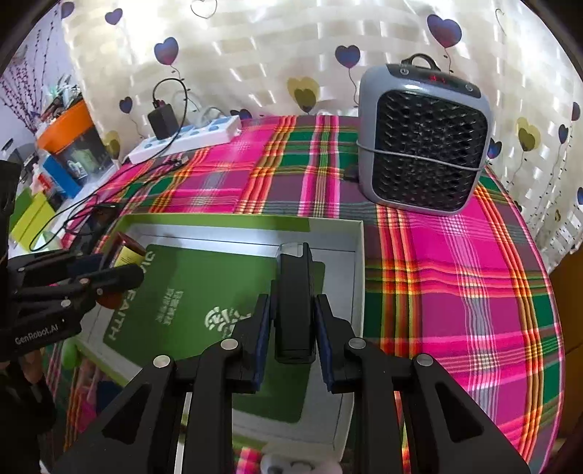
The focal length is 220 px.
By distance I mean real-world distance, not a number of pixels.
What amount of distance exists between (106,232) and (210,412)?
318 mm

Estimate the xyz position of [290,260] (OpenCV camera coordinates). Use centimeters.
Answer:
(0.0, 0.9, 12.3)

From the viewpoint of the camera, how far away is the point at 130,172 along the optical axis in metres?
0.355

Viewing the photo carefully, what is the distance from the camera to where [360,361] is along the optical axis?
6.9 centimetres

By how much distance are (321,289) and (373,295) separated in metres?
0.038

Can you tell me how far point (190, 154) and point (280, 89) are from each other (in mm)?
204

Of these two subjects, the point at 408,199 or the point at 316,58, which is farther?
the point at 316,58

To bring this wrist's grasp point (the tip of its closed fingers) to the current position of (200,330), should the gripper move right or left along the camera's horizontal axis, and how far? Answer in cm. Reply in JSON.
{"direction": "left", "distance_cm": 6.6}

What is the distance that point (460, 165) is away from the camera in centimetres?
13.1

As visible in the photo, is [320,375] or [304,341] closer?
[304,341]

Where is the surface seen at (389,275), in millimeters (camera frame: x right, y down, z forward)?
(75, 23, 157)

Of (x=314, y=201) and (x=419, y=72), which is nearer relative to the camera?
(x=419, y=72)

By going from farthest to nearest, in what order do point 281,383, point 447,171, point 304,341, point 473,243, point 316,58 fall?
point 316,58 > point 473,243 > point 447,171 > point 281,383 > point 304,341

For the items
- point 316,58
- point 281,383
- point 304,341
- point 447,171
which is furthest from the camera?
point 316,58

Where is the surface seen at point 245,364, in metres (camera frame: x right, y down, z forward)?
(-0.016, 0.043, 0.071)

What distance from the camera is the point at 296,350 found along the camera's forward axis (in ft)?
0.303

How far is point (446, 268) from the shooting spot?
0.150 meters

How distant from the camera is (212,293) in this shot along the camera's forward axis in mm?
165

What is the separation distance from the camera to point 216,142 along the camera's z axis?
33.7 centimetres

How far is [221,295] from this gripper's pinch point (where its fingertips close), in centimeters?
6.3

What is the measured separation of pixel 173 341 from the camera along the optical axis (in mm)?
142

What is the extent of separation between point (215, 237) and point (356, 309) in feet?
0.443

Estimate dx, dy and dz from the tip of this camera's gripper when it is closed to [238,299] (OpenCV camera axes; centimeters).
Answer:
(-3.9, 0.4, 3.0)

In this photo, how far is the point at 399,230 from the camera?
0.181 metres

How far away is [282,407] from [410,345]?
0.091 metres

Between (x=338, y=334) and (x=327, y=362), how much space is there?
0.014 meters

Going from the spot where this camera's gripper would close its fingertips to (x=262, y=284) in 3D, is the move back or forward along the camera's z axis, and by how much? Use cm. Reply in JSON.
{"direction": "forward", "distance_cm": 3.6}
